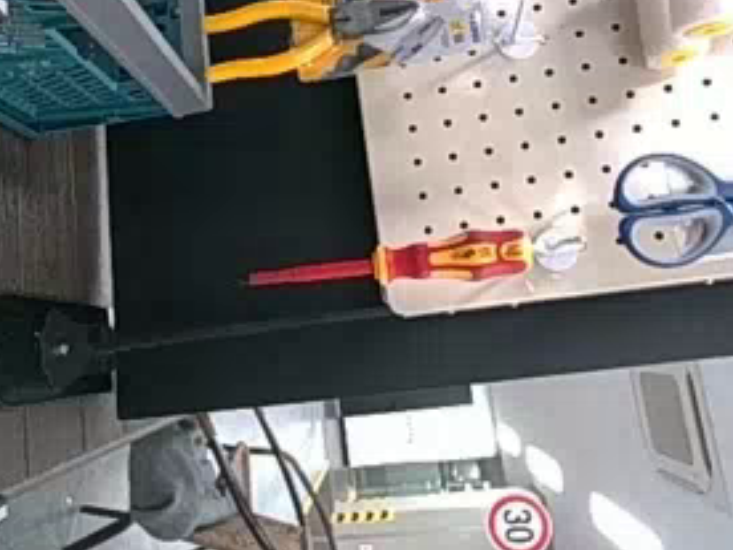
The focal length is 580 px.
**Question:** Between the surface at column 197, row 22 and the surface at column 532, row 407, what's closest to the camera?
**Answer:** the surface at column 197, row 22

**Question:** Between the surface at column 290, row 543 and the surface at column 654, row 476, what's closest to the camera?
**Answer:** the surface at column 290, row 543

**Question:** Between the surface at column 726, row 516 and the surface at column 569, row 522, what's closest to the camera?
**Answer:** the surface at column 726, row 516

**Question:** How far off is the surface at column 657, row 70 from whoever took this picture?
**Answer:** 0.49 m

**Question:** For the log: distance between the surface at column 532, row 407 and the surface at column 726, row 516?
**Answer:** 1.57 m

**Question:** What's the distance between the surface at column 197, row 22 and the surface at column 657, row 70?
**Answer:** 0.37 m

